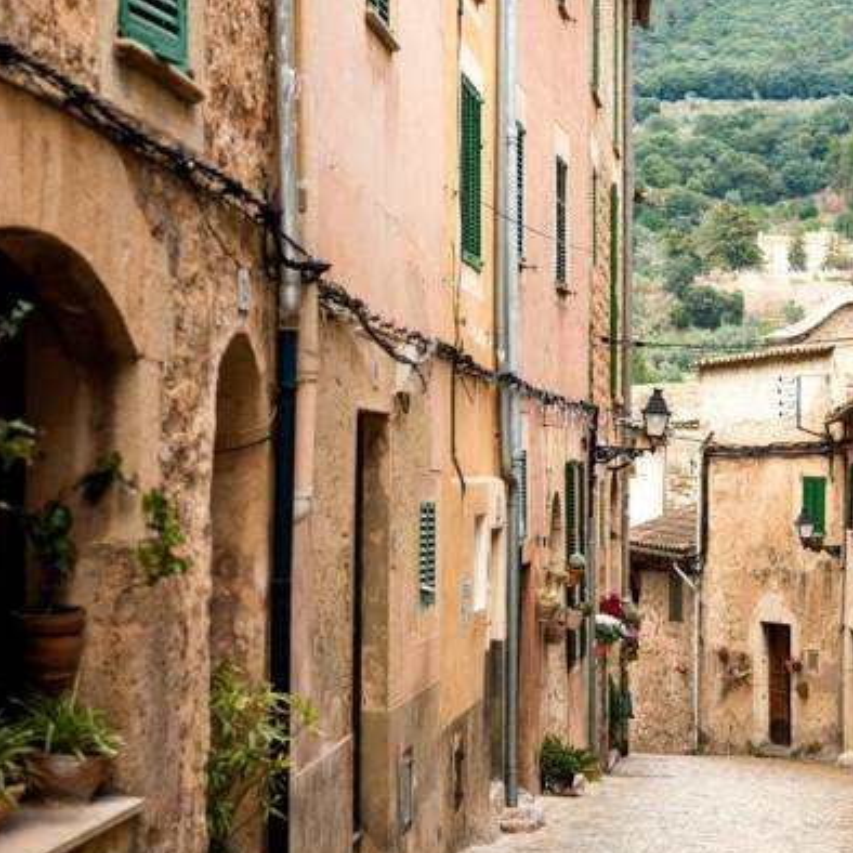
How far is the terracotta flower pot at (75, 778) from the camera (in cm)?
664.5
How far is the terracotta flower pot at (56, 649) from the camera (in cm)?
685.2
